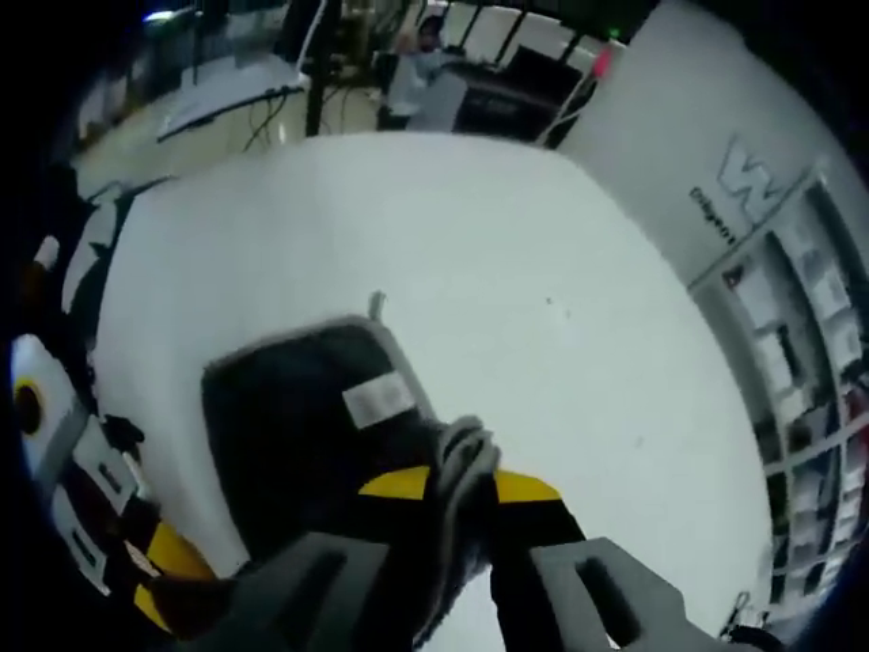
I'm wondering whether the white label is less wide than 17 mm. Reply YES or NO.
NO.
